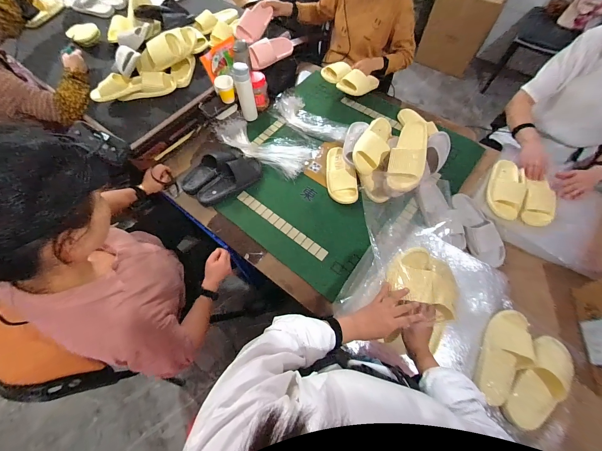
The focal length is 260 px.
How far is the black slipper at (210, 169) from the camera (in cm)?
101.2
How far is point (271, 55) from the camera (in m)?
1.16
